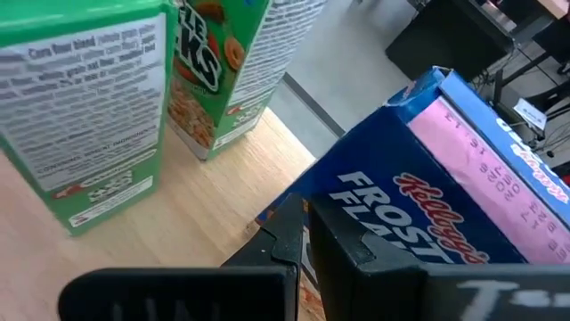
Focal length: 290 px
The depth of the spot at pixel <401, 20> exceeds that of the spot at pixel <49, 170> by 262.3 cm.
The spot at pixel <401, 20> and the blue cereal box seen at <445, 179> are 312.4 cm apart.
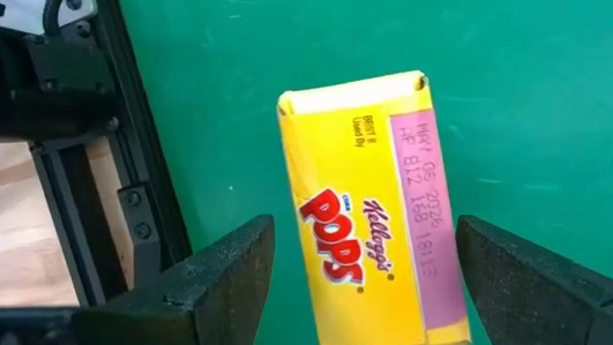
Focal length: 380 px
The depth of the spot at pixel <478, 15> exceeds that of the yellow cereal box seen at <373, 215> by 9.6 cm.
The yellow cereal box seen at <373, 215> and the spot at pixel <39, 54> are 17.4 cm apart.
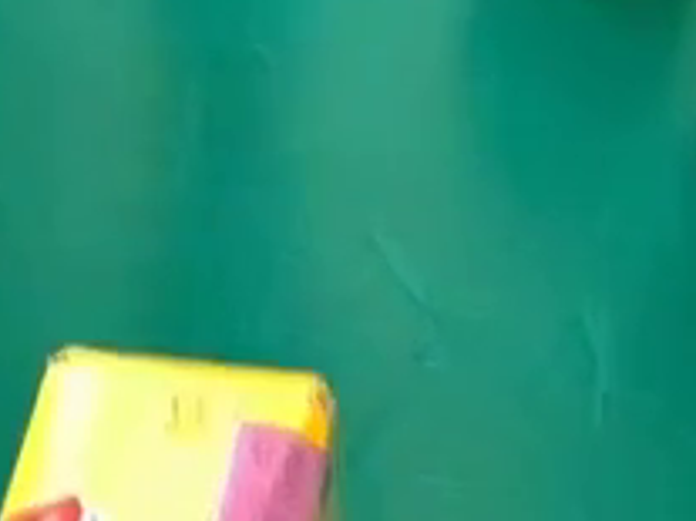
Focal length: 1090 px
The depth of the spot at pixel <586, 179> exceeds that of the spot at pixel <186, 512> by 20.2 cm.
The spot at pixel <657, 223> and the spot at pixel <186, 512> are 22.1 cm apart.
